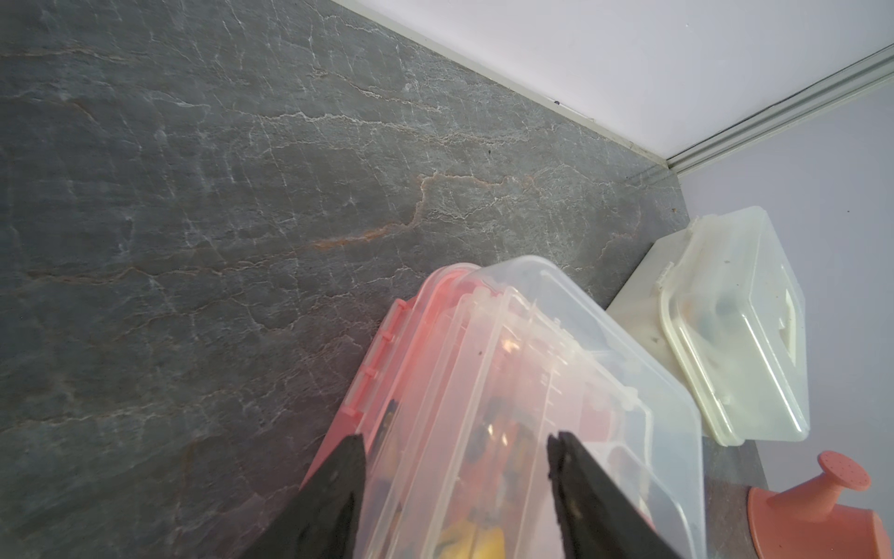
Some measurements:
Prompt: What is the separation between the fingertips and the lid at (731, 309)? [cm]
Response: 29.1 cm.

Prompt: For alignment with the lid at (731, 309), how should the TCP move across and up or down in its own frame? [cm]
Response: Right 23.6 cm; down 5.5 cm.

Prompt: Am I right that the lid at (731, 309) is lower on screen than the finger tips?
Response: No.

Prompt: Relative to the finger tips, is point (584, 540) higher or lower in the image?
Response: Lower.

